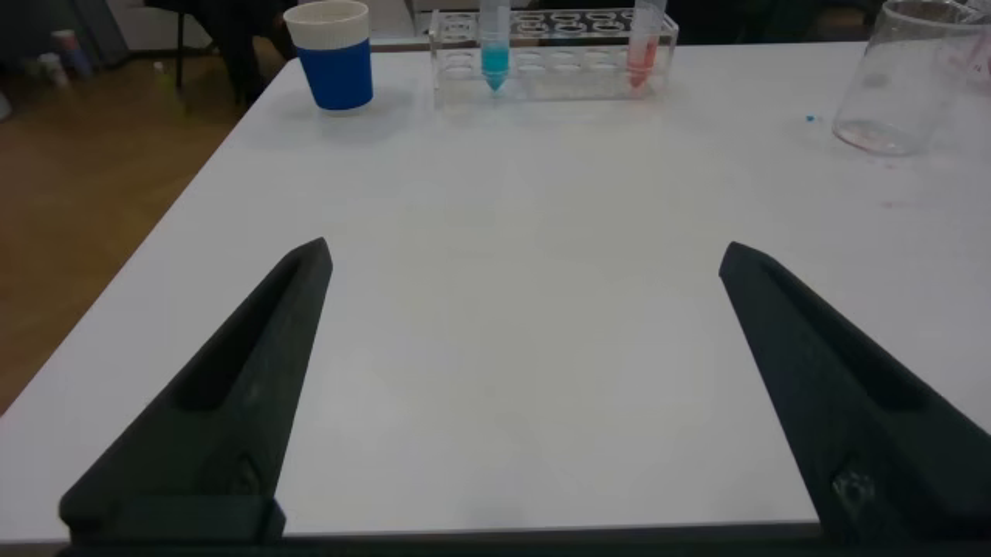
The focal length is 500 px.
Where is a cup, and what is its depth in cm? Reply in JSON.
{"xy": [329, 23], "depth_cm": 43.2}
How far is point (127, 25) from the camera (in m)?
2.674
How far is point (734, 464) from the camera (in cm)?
23.2
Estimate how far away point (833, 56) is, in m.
0.591
